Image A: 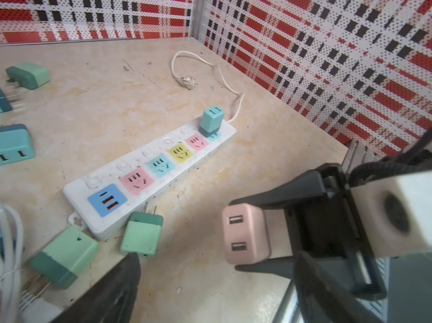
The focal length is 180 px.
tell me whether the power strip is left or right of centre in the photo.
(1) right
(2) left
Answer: 2
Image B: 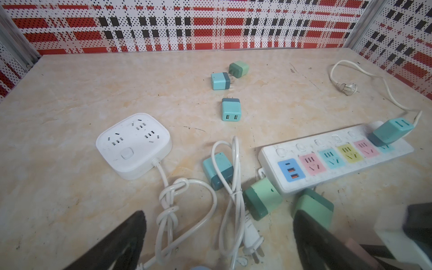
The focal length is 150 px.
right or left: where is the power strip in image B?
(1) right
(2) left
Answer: 1
